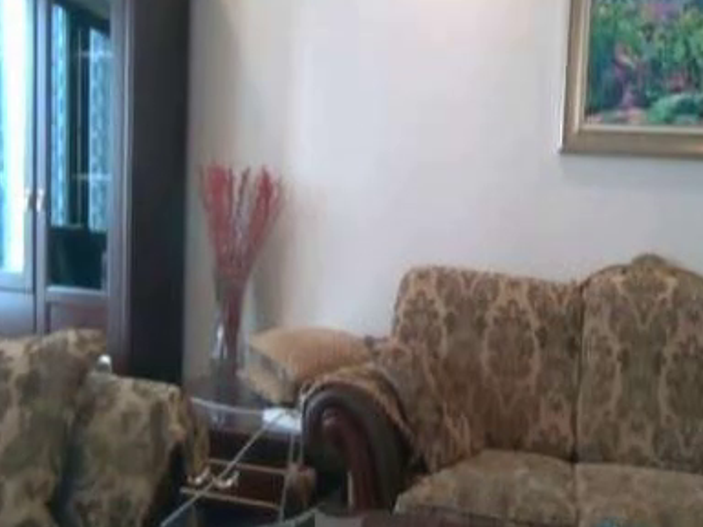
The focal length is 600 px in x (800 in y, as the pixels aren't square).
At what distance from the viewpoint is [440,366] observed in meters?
2.151

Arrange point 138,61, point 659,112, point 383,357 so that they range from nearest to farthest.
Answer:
1. point 383,357
2. point 659,112
3. point 138,61

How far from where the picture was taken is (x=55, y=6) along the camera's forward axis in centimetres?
288.8

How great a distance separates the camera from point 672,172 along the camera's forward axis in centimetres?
239.0

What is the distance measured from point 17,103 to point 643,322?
2810 millimetres

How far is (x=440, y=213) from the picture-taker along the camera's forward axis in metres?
2.694

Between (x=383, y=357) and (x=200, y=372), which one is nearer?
(x=383, y=357)

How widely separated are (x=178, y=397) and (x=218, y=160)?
5.555ft

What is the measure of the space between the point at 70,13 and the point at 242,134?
80.4 cm

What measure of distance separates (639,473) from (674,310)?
50.7cm

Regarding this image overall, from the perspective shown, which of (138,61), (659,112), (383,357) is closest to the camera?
(383,357)

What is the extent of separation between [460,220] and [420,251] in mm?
211

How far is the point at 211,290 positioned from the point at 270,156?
577 mm

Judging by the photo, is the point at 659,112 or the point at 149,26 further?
the point at 149,26

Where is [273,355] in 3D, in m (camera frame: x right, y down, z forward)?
(-0.298, 0.275, 2.381)

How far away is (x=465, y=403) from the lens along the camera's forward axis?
224.7cm

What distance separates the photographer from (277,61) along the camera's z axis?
2.990 meters

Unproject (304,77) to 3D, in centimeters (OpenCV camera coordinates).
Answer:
(-20.9, -65.2, 293.9)

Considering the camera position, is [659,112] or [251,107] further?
[251,107]

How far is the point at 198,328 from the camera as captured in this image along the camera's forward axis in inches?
121.22

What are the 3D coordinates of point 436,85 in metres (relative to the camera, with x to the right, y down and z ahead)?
(0.390, -0.599, 2.725)

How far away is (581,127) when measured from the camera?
2507 mm

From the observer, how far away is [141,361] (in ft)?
9.163
